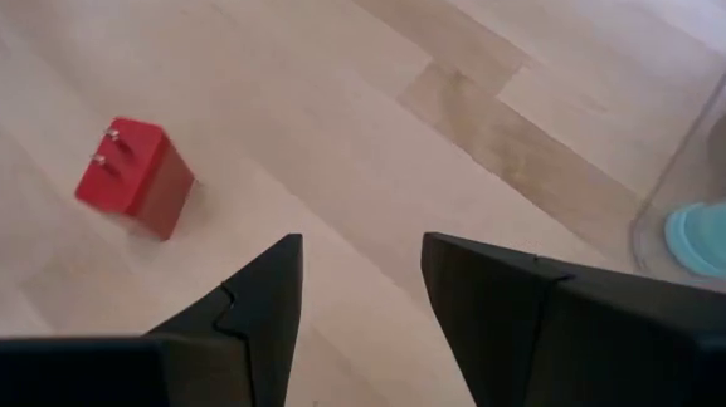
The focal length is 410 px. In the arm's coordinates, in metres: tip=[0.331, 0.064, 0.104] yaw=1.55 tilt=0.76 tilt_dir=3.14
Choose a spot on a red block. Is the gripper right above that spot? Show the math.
Red block: at (136, 180)
Spot straight below the gripper: (353, 304)
Error right in the image ≈ -0.102 m
Error up in the image ≈ 0.049 m
Image right, in the arm's axes = (cos(yaw), sin(yaw)) = (cos(1.55), sin(1.55)) = (0.021, 1.000)
Image up, in the arm's axes = (-sin(yaw), cos(yaw)) = (-1.000, 0.021)
Move = error right · image right + error up · image up = -0.102 · (0.021, 1.000) + 0.049 · (-1.000, 0.021) = (-0.051, -0.101) m
New position = tip + move = (0.331, 0.064) + (-0.051, -0.101) = (0.280, -0.037) m
Distance to move = √((-0.051)² + (-0.101)²) = 0.113 m
Lined up (within 0.02 m)? 0.113 ≥ 0.02, so no
